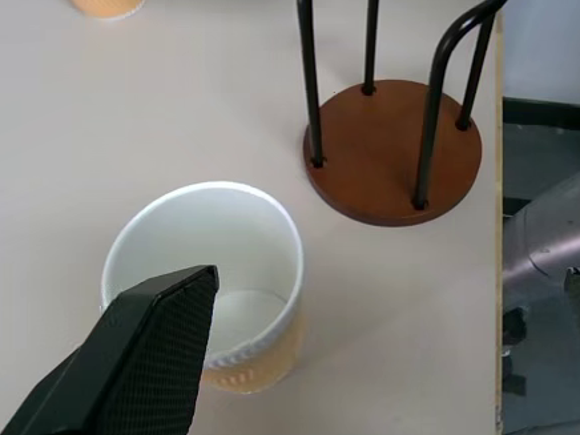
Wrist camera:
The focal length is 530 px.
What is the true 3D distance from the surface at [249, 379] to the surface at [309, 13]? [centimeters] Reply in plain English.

Between the surface at [249, 379] and the surface at [309, 13], the distance is 15.5 cm.

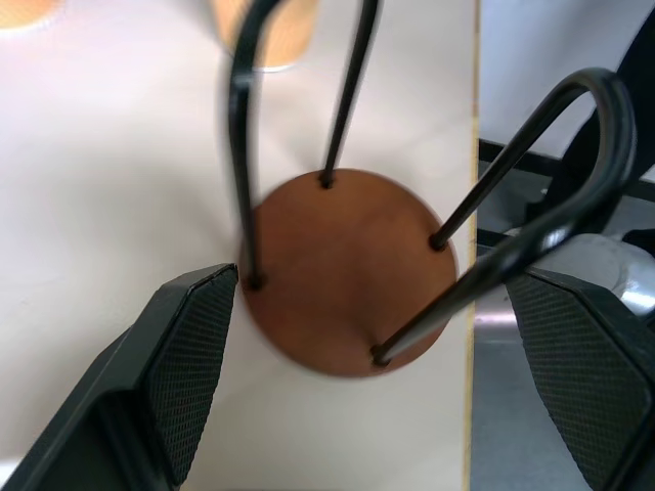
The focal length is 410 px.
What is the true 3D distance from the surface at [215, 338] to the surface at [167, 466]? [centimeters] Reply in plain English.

Between the surface at [215, 338] and the surface at [167, 466], the distance is 2.8 cm.

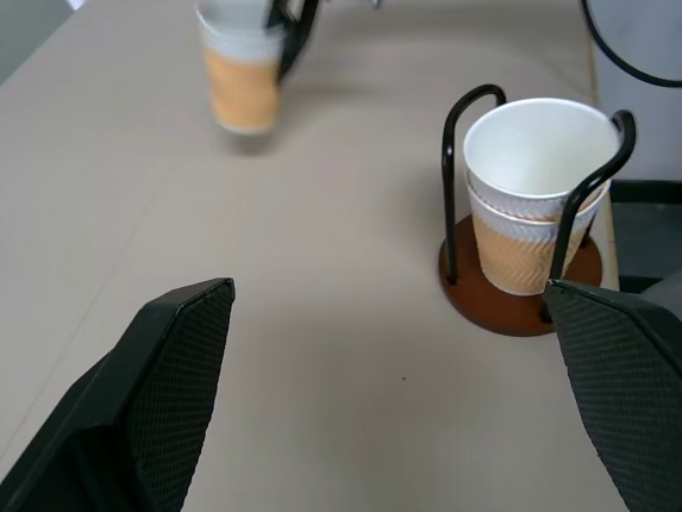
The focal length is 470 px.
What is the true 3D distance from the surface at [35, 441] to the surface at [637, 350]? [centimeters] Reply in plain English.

Between the surface at [35, 441] and the surface at [637, 350], the distance is 8.7 cm.

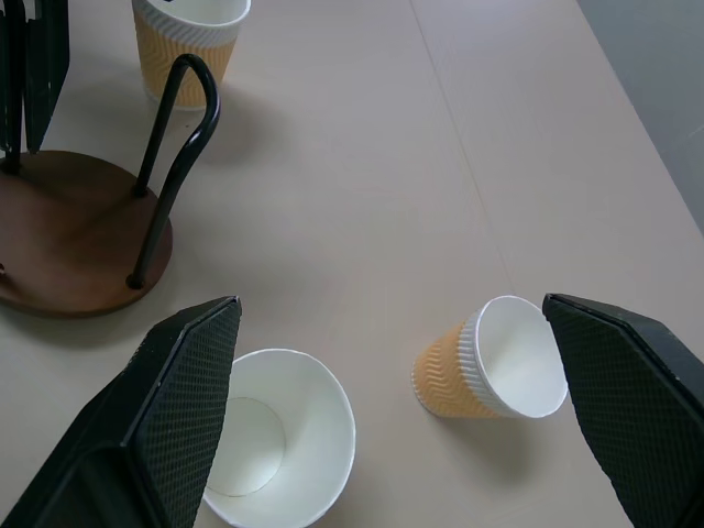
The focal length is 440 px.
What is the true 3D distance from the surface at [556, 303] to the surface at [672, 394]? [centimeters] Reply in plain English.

Between the surface at [556, 303] and the surface at [672, 394], the distance is 3.6 cm.

